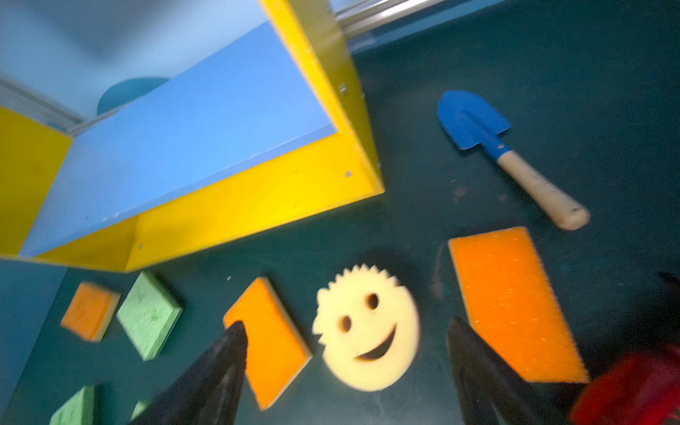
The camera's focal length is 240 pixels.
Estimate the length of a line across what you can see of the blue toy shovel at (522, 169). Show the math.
Physical size ≈ 20.5 cm
Opposite edges: (442, 97), (584, 225)
Size in the image = √((584 - 442)² + (225 - 97)²) = 191 px
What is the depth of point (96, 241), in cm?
41.5
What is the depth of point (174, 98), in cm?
32.8
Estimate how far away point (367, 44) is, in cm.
44.0
